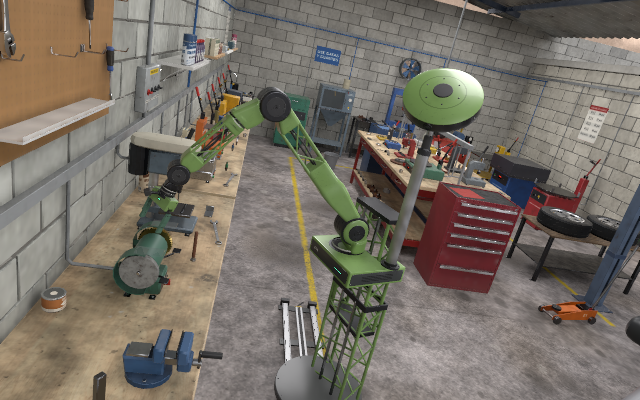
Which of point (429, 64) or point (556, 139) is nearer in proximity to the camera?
point (556, 139)

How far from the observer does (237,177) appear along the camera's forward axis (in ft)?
11.470

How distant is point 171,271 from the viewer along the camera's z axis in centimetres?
202.7

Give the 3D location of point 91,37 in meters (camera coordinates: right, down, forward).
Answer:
(-0.899, -0.639, 1.697)

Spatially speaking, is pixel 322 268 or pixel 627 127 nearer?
pixel 322 268

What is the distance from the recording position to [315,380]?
7.979 feet

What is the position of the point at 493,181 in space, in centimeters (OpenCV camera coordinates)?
(331.0, -35.3, 822.9)

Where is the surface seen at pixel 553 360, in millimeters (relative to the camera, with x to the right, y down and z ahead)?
(1942, 1335, 3587)

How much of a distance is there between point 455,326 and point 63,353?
3.140 m

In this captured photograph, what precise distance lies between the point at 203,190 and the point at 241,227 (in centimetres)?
167.0

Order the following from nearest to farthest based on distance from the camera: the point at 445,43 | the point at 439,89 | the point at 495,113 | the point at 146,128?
the point at 439,89
the point at 146,128
the point at 445,43
the point at 495,113

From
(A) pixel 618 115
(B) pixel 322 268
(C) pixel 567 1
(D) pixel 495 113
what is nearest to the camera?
(B) pixel 322 268

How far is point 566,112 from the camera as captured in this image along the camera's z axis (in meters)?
7.922

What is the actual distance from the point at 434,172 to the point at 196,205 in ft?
9.517

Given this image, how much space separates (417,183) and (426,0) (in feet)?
25.655

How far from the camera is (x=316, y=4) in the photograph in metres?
8.254

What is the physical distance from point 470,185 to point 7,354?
4.577 meters

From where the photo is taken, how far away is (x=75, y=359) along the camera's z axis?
4.673 ft

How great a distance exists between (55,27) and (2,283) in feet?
2.758

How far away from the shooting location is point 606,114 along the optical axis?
700.0 cm

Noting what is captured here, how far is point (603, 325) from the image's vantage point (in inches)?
171.64

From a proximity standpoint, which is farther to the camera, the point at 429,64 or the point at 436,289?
the point at 429,64

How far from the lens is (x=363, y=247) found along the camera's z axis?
79.54 inches
